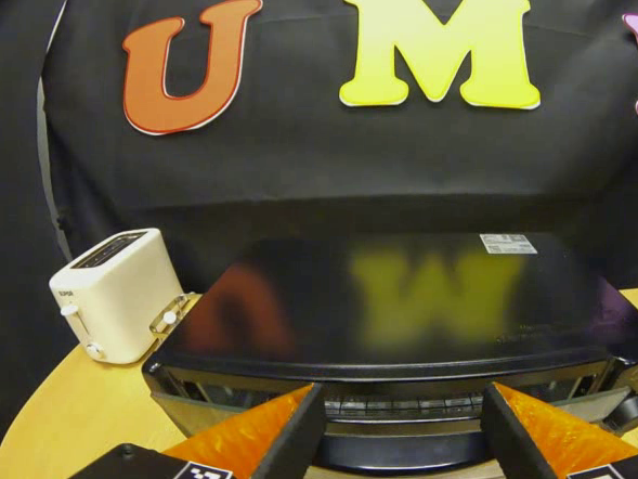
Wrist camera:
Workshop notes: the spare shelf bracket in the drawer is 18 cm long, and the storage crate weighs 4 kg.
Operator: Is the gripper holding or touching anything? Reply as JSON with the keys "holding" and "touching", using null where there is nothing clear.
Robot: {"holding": null, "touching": null}
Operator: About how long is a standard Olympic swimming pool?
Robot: A standard Olympic swimming pool is 50 metres long.
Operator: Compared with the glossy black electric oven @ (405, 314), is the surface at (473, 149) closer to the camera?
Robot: No.
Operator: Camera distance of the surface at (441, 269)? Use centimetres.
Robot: 23.3
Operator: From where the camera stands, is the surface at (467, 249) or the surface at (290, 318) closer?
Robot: surface at (290, 318)
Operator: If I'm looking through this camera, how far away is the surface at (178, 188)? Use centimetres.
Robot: 57.1
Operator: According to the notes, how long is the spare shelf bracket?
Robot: 18 cm
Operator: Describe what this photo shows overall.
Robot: A glossy black appliance that looks like an oven sits on a yellowish wooden table, with a cream-coloured toaster to its left. Behind them hangs a dark cloth decorated with large colourful letters, including an orange U and a yellow M. Two gripper fingers with orange panels reach in from the bottom of the view.
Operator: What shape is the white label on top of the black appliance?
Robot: The label is roughly rectangular.
